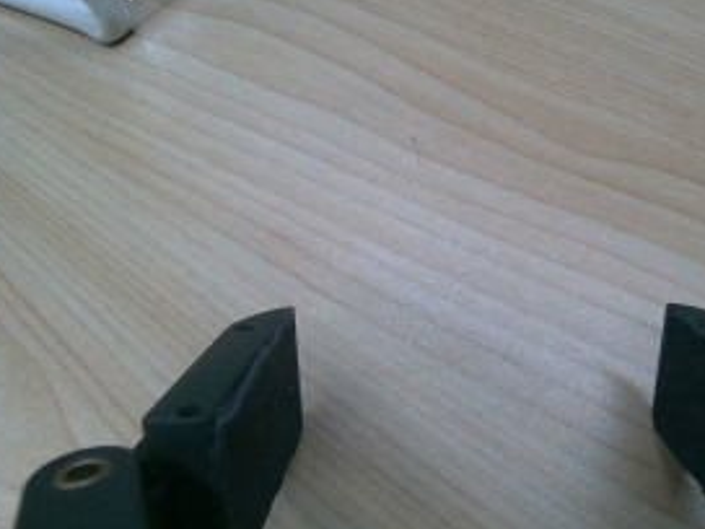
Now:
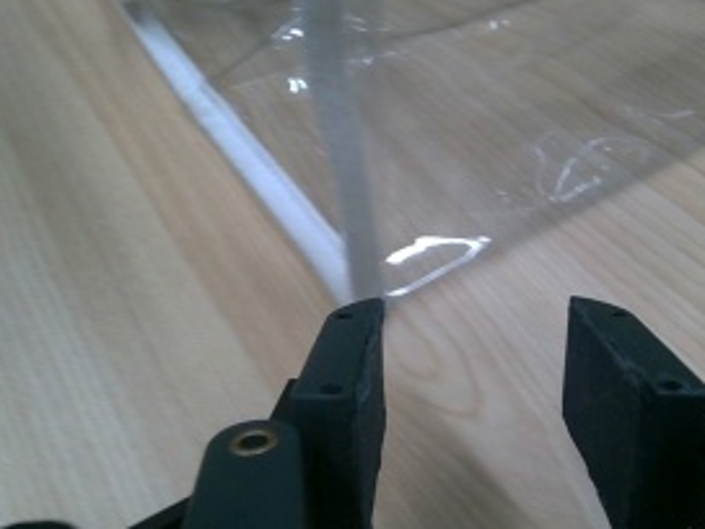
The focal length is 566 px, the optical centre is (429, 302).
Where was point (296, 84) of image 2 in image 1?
out of view
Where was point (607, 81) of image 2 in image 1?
out of view
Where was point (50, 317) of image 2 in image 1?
out of view
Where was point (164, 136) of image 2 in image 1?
out of view
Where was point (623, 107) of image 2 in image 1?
out of view
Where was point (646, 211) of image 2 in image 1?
[207, 92]
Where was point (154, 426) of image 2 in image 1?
out of view
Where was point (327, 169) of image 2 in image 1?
out of view
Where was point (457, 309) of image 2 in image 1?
out of view
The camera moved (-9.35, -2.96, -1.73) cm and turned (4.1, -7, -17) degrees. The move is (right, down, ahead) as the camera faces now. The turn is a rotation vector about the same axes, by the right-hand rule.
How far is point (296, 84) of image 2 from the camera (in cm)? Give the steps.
Same point in image 1: out of view, so can't triangulate
Estimated depth ≈ 20.7 cm
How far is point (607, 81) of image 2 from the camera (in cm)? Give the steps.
Same point in image 1: out of view, so can't triangulate
Estimated depth ≈ 21.8 cm
